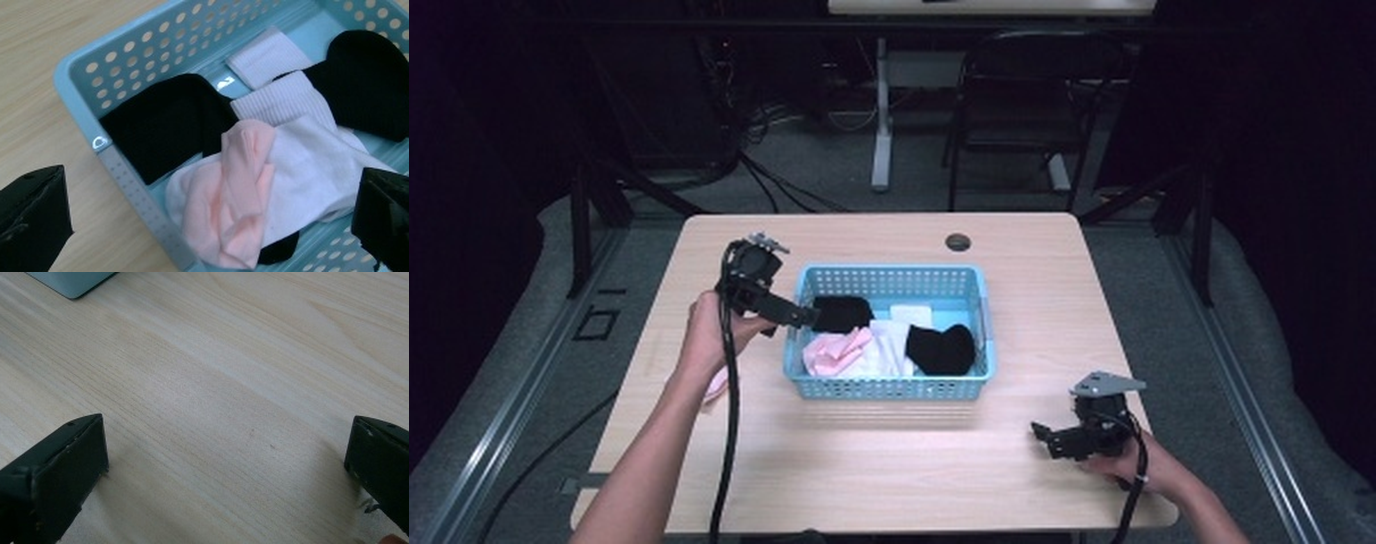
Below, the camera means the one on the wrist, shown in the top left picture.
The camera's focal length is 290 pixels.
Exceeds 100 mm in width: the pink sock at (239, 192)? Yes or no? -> no
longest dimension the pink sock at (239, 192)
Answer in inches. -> 4.4 in
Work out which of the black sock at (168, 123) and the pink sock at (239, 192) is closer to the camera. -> the pink sock
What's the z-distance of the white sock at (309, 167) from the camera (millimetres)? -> 228 mm
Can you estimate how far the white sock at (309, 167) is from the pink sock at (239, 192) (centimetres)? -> 6.6 cm
